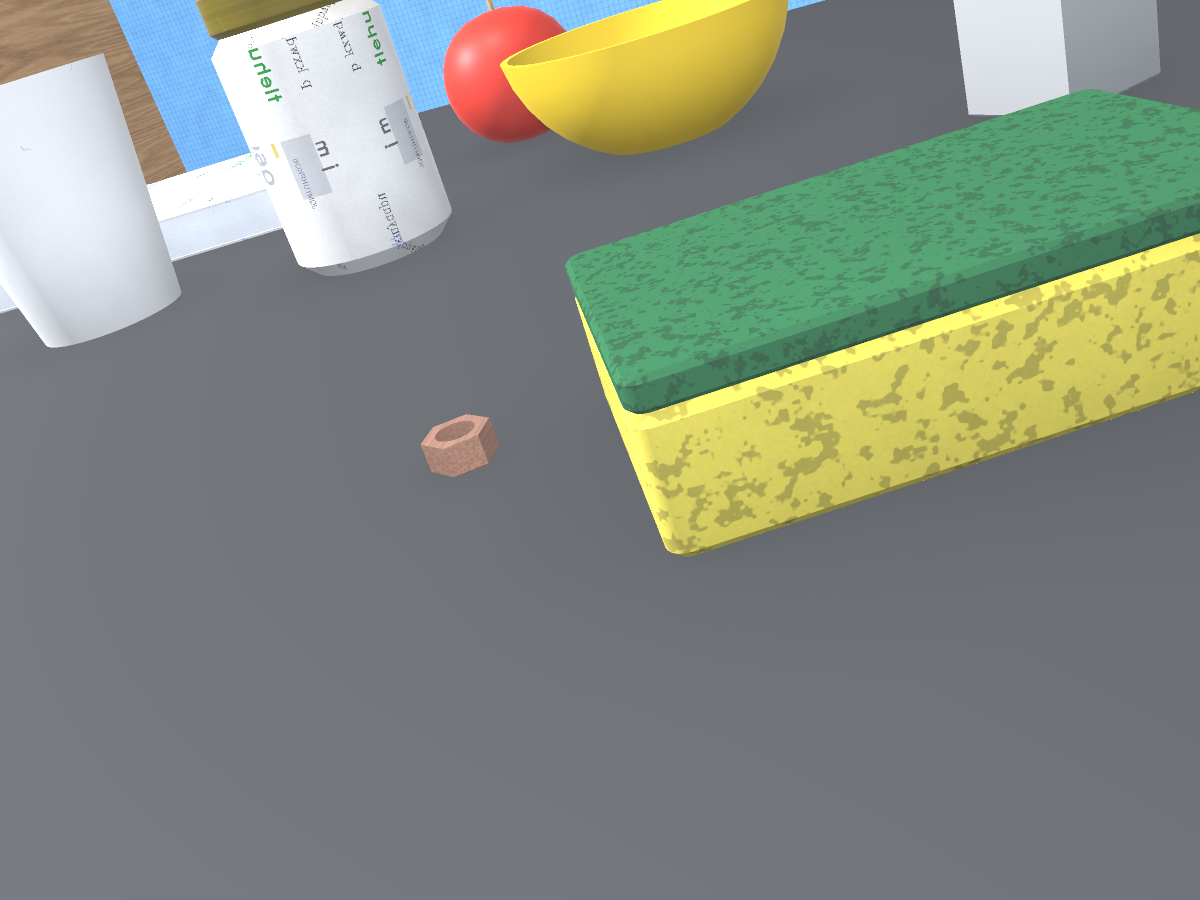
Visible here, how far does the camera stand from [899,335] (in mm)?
157

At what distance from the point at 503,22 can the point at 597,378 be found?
0.32 meters

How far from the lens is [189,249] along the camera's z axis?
20.53 inches

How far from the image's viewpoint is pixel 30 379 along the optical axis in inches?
15.49

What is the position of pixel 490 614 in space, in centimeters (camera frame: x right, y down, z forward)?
(-1.7, 2.6, 17.0)

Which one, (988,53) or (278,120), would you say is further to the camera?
(278,120)

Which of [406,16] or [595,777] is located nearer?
[595,777]

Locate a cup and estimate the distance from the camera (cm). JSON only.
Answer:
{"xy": [76, 208], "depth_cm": 40.1}

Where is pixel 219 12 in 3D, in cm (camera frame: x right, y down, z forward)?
(-12.4, -14.3, 35.7)

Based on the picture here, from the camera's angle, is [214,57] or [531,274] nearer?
[531,274]

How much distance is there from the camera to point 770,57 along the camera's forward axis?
0.42 metres

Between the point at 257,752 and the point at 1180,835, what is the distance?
116 millimetres

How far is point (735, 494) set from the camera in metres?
0.16

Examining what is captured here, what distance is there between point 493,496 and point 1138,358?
11.1cm

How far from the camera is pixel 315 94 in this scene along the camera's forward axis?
36.2cm

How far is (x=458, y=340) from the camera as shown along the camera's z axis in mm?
293

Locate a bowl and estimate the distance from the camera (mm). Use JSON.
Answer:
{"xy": [650, 72], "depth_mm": 391}

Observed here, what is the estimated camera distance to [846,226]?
7.26 inches
